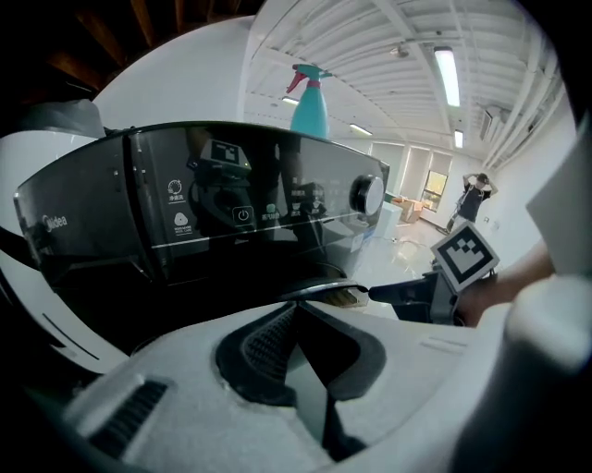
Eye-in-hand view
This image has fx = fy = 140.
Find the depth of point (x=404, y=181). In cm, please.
about 425.9 cm

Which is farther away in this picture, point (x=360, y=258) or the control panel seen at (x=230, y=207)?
point (x=360, y=258)

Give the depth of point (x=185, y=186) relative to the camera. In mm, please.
about 85 mm

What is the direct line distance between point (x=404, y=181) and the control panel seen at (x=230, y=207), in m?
about 6.134 m

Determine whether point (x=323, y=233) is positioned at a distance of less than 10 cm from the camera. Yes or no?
no

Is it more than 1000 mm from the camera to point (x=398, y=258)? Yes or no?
yes

